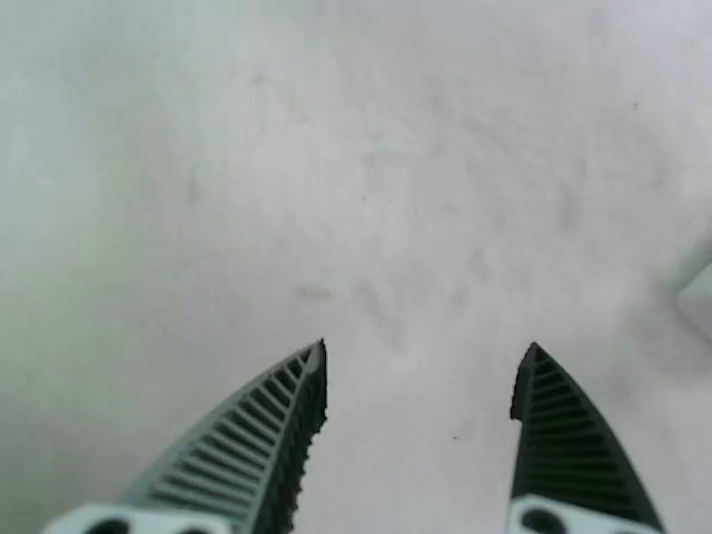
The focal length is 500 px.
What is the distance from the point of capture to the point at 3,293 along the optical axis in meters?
0.183

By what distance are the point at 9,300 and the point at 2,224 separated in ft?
0.093

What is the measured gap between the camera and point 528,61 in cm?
16.4

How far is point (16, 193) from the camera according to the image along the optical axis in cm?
18.5

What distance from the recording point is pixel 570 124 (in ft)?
0.529

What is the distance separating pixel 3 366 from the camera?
18.1 cm

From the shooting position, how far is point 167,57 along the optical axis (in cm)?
18.0

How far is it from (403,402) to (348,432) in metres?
0.020

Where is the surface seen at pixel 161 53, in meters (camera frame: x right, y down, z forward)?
(-0.070, -0.077, 0.180)

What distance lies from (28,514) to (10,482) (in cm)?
1.3

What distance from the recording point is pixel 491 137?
0.165 metres

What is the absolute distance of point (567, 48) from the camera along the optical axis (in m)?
0.162

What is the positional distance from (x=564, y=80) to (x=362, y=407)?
124 millimetres

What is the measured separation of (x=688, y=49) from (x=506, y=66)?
5.4cm

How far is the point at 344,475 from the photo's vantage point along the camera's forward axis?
0.534 ft

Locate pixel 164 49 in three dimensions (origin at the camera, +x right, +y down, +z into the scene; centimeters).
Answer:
(-6.9, -7.9, 18.0)

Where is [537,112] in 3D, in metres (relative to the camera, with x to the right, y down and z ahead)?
(0.058, -0.051, 0.163)
